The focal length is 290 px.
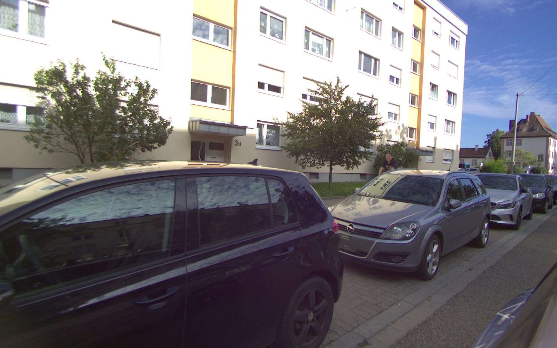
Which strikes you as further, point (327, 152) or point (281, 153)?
point (281, 153)

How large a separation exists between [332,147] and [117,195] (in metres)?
11.0

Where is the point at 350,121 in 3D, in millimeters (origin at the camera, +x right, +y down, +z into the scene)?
(3004, -1869, 11431)

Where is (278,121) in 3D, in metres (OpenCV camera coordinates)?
(0.21, -2.53, 15.27)

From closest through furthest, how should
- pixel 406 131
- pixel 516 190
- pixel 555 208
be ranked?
pixel 516 190 → pixel 555 208 → pixel 406 131

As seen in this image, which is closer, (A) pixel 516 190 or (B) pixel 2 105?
(A) pixel 516 190

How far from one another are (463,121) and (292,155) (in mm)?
25619

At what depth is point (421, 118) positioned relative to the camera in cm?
2485

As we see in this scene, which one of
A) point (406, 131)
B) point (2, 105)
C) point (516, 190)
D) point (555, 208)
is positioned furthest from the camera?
point (406, 131)

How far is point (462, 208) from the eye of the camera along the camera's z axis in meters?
4.65

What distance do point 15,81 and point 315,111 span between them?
33.9 ft

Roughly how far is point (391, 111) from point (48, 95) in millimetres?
21351

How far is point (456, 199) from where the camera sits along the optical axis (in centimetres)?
441

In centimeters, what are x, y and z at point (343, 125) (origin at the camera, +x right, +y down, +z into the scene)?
(274, -174, 1151)

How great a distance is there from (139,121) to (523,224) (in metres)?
12.3

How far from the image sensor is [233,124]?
12306 millimetres

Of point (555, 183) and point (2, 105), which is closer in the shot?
point (2, 105)

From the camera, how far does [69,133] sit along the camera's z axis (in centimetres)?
831

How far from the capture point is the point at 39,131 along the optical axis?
30.8 feet

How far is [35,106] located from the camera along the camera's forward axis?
31.6ft

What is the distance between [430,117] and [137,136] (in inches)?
974

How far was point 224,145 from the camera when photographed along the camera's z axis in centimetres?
1412

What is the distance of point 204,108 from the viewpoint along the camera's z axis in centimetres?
1309
